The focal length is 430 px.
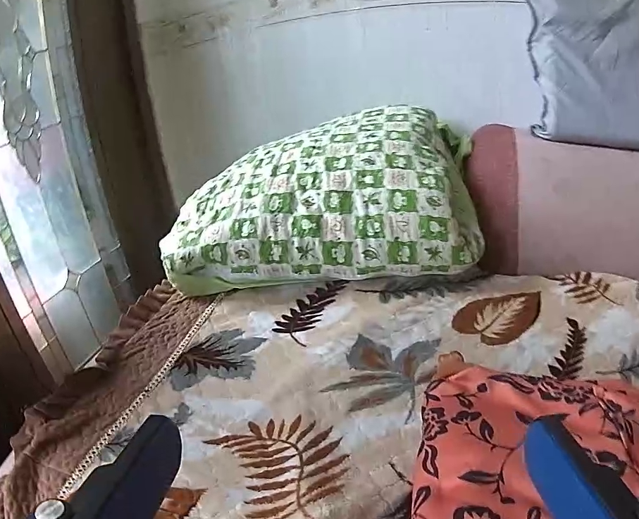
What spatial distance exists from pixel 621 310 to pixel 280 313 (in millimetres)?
536

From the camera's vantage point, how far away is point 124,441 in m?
0.440

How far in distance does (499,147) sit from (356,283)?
40.1 cm

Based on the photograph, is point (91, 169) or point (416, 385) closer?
point (416, 385)

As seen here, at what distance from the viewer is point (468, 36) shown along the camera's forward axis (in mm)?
837

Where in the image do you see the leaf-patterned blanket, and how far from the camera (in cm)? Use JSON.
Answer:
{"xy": [296, 349], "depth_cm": 57.3}

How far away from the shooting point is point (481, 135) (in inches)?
33.26

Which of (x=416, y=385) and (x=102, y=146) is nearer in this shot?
(x=416, y=385)

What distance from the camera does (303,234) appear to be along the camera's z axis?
649mm

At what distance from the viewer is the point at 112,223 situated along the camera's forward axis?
106.2 centimetres

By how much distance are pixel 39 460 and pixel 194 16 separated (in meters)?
1.131

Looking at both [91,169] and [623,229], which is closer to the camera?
[623,229]

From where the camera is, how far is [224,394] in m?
0.507

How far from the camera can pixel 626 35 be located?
23.96 inches

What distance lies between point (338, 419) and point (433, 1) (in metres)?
0.891

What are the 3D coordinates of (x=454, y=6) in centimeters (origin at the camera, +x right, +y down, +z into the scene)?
(29.0, -57.9, 82.0)

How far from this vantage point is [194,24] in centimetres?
106.2

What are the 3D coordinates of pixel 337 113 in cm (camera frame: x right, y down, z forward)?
(4.2, -36.6, 103.7)
